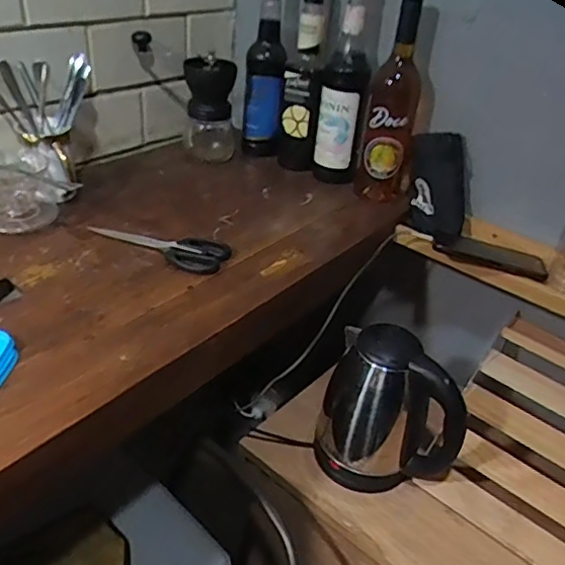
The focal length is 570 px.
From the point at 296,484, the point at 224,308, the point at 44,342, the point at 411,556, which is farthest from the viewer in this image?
the point at 296,484

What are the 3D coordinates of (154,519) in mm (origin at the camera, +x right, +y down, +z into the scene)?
(-160, 296, 717)

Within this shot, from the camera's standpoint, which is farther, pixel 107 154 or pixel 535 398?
pixel 107 154

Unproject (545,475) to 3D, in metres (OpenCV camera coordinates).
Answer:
(0.380, 0.279, 0.821)

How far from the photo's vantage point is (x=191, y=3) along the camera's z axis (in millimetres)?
968

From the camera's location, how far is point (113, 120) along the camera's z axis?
93.2cm

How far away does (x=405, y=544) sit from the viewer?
775mm

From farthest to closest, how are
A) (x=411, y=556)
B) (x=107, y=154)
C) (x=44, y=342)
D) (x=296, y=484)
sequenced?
(x=107, y=154) > (x=296, y=484) > (x=411, y=556) > (x=44, y=342)

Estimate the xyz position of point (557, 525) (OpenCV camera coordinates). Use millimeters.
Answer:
(379, 335, 782)

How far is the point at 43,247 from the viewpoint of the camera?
2.392 ft

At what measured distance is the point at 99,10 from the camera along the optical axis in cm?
83.7

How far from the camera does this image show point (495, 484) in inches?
32.97

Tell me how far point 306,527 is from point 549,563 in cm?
33.5

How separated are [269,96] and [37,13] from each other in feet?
1.164

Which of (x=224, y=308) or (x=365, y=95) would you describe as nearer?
(x=224, y=308)

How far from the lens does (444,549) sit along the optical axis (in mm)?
773

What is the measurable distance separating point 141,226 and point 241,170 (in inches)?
10.98

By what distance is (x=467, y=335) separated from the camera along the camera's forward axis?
1.006 m

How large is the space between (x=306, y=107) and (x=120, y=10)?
313 mm

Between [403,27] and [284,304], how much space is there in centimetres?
43.9

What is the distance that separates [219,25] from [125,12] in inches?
8.31

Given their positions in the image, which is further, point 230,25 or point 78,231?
point 230,25

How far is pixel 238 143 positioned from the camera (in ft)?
3.404
